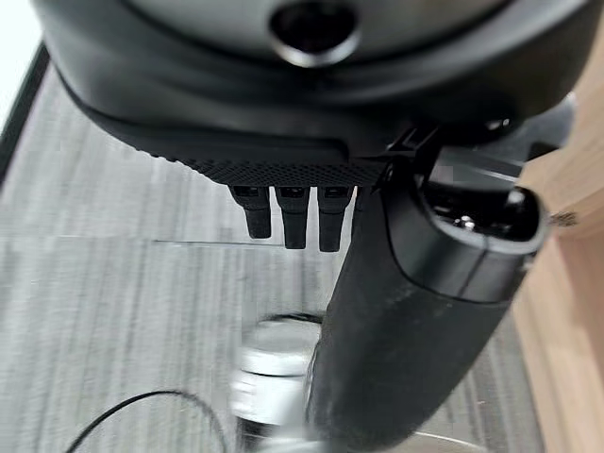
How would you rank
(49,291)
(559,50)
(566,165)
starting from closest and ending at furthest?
(559,50) → (566,165) → (49,291)

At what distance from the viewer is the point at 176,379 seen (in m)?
0.551

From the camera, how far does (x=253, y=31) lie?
4.2cm

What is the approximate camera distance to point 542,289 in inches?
24.19

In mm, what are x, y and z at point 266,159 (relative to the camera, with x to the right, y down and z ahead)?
(-11, -18, 66)

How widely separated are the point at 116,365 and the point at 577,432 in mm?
871

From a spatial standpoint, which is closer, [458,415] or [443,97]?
[443,97]

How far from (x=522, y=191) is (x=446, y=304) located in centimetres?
2.9

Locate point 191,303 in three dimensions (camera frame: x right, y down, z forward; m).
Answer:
(-0.263, 0.138, 0.602)

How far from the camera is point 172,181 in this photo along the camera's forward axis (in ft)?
2.287

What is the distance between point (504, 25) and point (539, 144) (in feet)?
0.084

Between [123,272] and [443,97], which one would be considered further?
[123,272]

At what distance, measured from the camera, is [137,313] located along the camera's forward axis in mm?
584

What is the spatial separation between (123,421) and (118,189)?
0.485m

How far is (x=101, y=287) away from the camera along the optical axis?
0.594 m

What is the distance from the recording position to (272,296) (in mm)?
626

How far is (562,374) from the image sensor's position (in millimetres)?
558

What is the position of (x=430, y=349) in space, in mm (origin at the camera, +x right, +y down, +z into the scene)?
(24, 24, 61)

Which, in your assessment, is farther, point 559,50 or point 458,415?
point 458,415

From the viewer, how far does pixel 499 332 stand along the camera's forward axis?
648mm

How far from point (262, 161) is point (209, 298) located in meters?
0.600

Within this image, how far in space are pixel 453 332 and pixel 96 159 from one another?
0.873m

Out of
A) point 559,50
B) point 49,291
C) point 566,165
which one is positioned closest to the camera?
point 559,50
